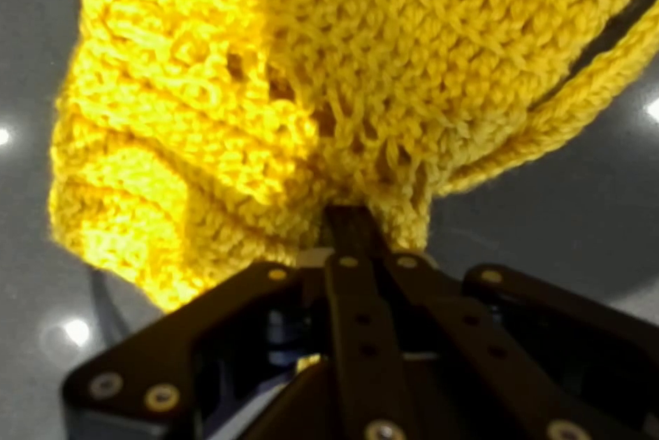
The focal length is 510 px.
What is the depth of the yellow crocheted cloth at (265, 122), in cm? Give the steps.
True size ≈ 17.0 cm
Opposite edges: (57, 122), (588, 122)
Size in pixels = 588 − 57 = 531 px
Depth = focal length × true size / size in pixels = 510 × 17.0 / 531 = 16.3 cm
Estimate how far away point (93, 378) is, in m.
0.086
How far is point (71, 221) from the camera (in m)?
0.180
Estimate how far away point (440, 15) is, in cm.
14.8
